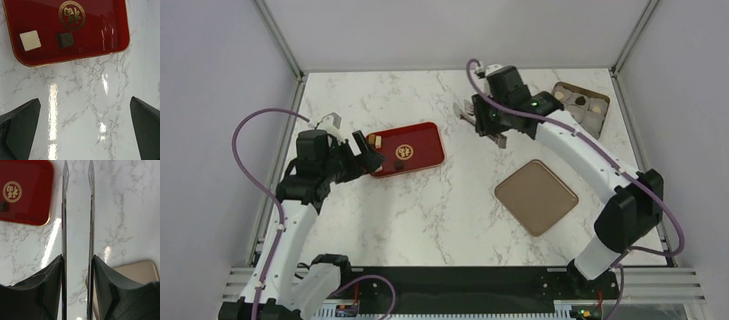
Given 50 cm, is the chocolate at (29, 40) nearer the camera than that?
A. Yes
B. No
A
Depth to the red tray at (117, 17), please.
A. 123.1 cm
B. 227.3 cm
C. 66.7 cm
D. 36.1 cm
D
For the log: distance between the red tray at (117, 17) and the chocolate at (29, 40)?
A. 72.3 cm
B. 20.2 cm
C. 136.7 cm
D. 38.2 cm
B
Find the distance between the spot at (67, 65) and the camera.
A. 31.8 cm
B. 265.0 cm
C. 130.7 cm
D. 64.4 cm
A
How far is the spot at (15, 89) away from the spot at (106, 149)?
A. 23.7 cm
B. 42.2 cm
C. 13.3 cm
A
distance from camera to the spot at (50, 37)?
A. 63.9 cm
B. 29.8 cm
B
Depth to the spot at (52, 86), please.
A. 57.9 cm
B. 30.6 cm
B
